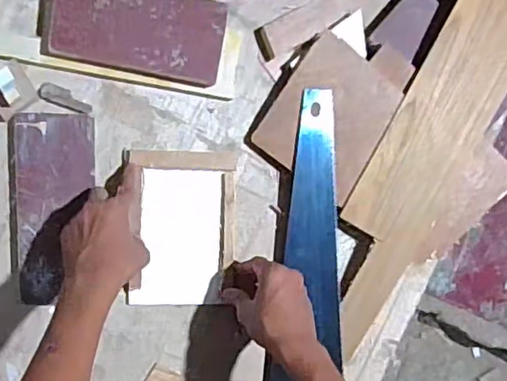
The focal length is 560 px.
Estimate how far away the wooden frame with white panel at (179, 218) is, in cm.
69.0
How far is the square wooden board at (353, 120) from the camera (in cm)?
67.8
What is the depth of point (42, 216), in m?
0.646
